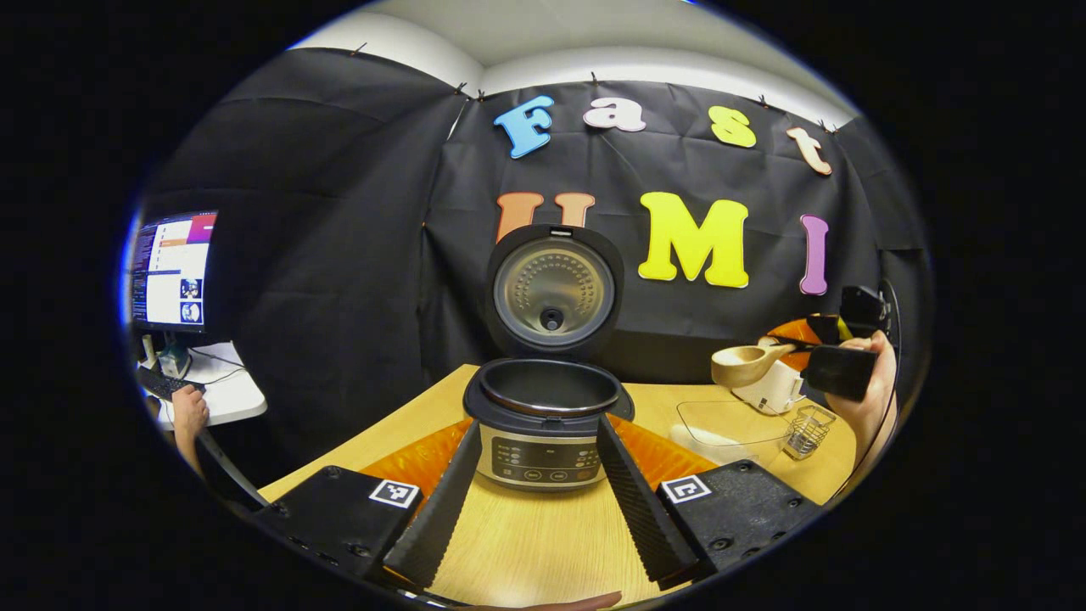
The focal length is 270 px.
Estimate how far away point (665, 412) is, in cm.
54.1
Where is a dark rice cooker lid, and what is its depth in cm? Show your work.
Location: (556, 261)
Edge pixels: (489, 287), (620, 296)
Size in pixels = sqrt((620 - 489)**2 + (296 - 287)**2) = 131 px
Actual size ~ 20.9 cm
Depth = focal length * actual size / size in pixels = 270 * 20.9 / 131 = 43.1 cm
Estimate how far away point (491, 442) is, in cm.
23.5
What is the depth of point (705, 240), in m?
0.647
